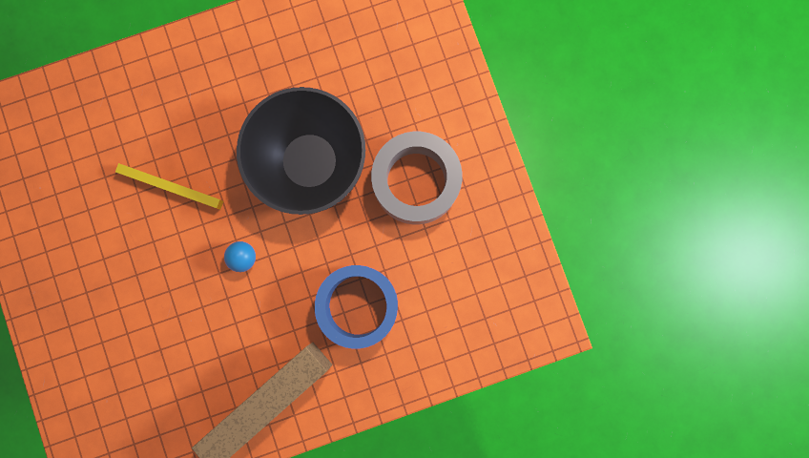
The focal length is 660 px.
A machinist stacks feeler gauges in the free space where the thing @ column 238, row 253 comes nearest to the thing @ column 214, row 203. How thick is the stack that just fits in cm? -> 5.1 cm.
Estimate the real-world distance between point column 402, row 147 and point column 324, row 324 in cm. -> 24.2 cm.
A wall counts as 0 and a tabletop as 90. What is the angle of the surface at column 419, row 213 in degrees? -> 90°.
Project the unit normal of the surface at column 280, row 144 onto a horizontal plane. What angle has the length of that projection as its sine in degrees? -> 47°.
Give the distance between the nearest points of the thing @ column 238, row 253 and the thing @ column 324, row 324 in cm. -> 9.3 cm.
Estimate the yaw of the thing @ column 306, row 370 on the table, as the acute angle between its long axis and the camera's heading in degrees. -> 48°.
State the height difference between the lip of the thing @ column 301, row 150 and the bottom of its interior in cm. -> 7.1 cm.
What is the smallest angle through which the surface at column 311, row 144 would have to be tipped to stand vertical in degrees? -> 90°.
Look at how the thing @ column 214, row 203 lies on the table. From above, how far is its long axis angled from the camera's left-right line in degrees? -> 20°.
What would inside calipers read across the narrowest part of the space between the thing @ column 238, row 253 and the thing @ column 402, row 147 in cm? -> 17.1 cm.
